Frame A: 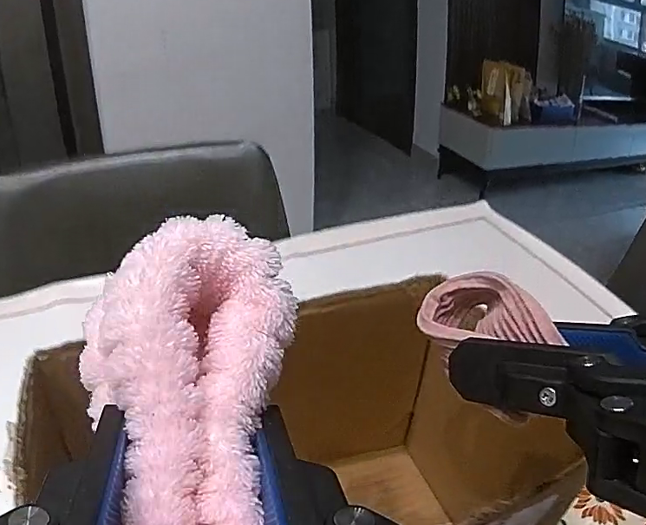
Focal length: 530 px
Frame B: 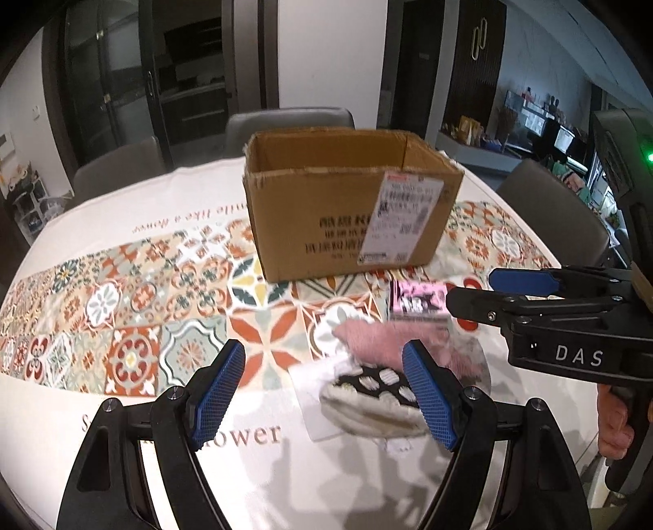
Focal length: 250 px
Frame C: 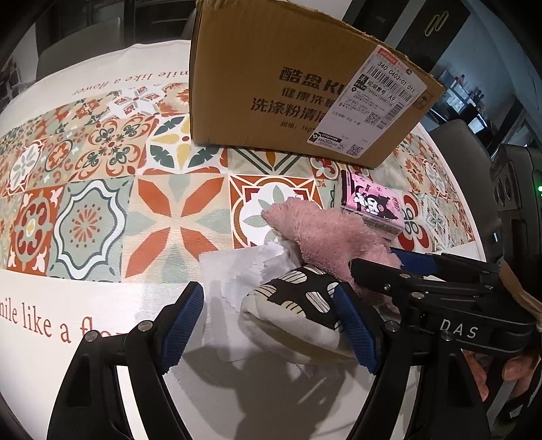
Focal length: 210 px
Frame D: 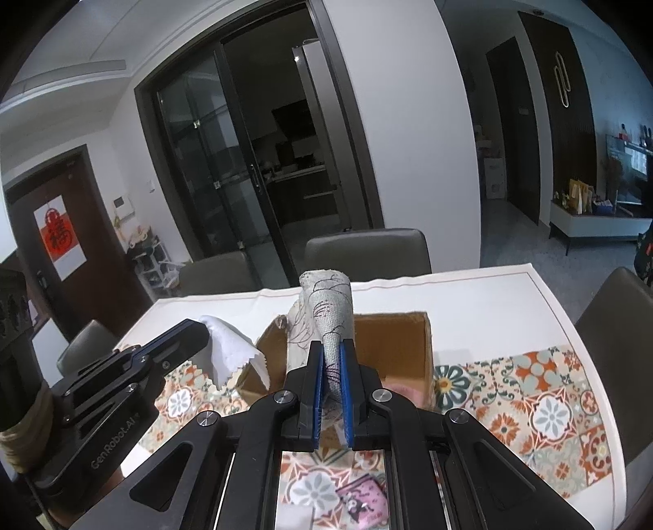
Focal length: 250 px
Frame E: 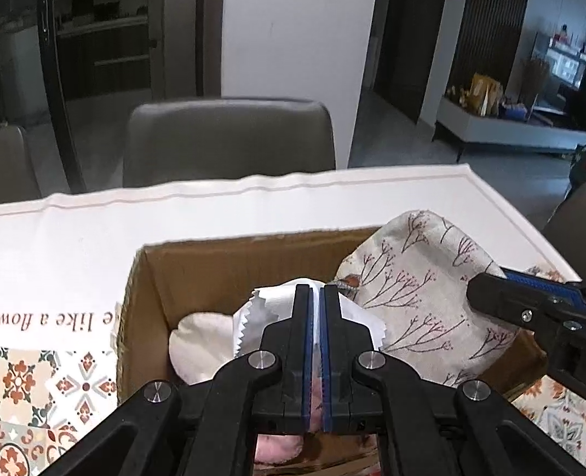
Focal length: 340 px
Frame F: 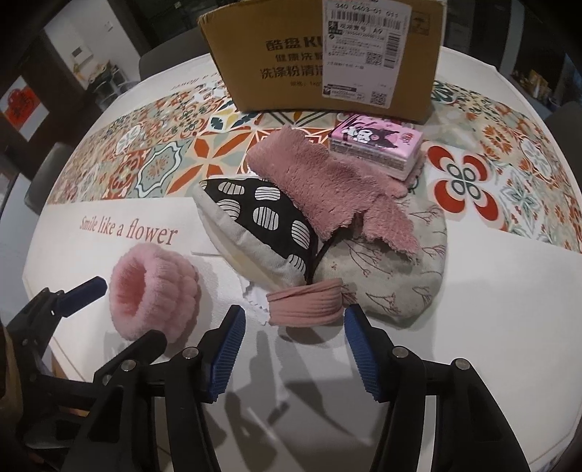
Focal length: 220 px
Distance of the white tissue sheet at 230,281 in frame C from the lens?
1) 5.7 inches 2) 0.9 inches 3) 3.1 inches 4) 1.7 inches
1

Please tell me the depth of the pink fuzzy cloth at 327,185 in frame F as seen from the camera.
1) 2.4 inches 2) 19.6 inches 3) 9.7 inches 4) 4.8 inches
4

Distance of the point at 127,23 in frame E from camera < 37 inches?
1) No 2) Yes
1

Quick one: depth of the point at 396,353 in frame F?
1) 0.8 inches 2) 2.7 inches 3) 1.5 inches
2

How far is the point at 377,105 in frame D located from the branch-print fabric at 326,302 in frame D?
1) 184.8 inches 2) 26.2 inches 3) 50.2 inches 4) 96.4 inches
3

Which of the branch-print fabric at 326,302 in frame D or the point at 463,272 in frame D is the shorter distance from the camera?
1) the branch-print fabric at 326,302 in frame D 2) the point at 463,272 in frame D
1

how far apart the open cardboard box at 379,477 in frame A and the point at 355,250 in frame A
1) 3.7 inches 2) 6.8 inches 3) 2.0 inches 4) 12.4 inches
4

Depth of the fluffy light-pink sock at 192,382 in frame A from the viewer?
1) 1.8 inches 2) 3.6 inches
2

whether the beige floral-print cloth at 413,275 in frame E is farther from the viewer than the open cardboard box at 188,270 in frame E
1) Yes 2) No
2

